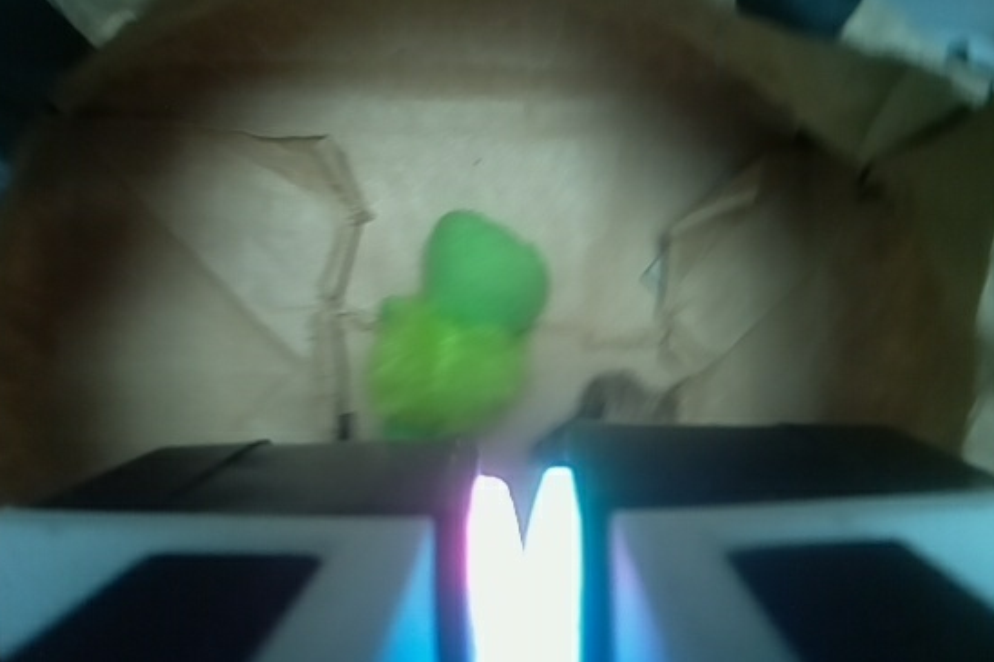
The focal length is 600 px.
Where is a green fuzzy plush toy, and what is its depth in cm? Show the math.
Pixel: (448, 356)
Endpoints: (381, 310), (524, 350)
Size in pixels = sqrt((524 - 381)**2 + (350 - 310)**2) = 148 px
True size ~ 4.2 cm
Depth = focal length * true size / size in pixels = 600 * 4.2 / 148 = 17.0 cm
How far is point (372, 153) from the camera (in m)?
0.187
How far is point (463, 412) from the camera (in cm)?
16.5
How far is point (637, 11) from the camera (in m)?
0.166
